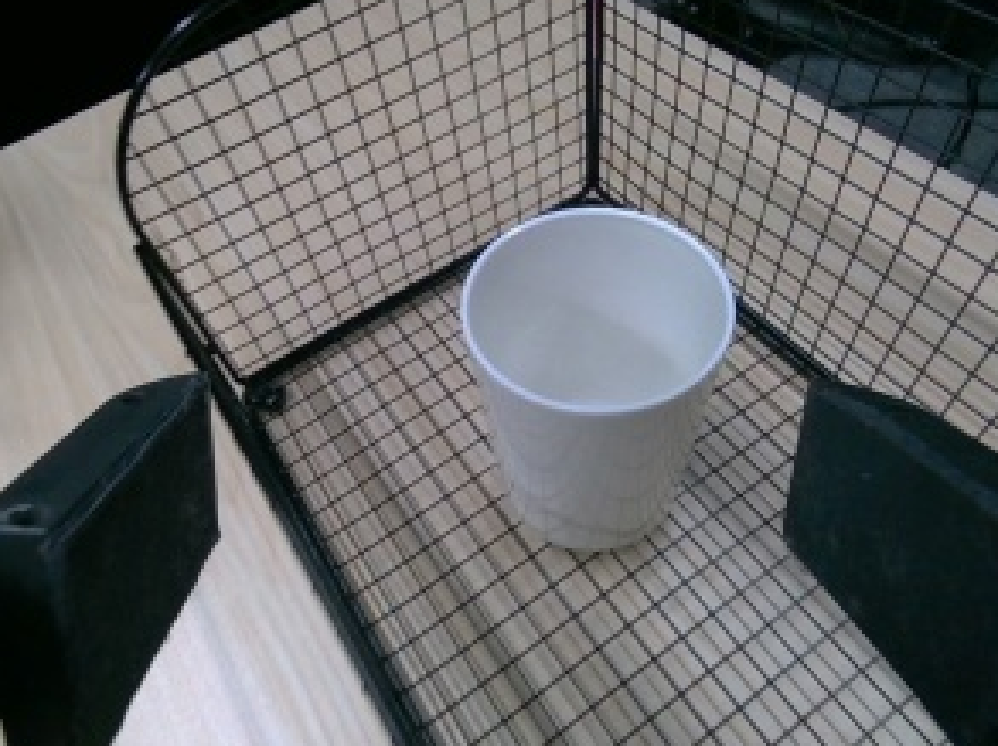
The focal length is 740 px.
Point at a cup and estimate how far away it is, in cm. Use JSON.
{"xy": [597, 373], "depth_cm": 26.8}
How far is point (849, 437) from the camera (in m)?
0.079
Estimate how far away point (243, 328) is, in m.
0.365
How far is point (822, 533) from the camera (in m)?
0.082
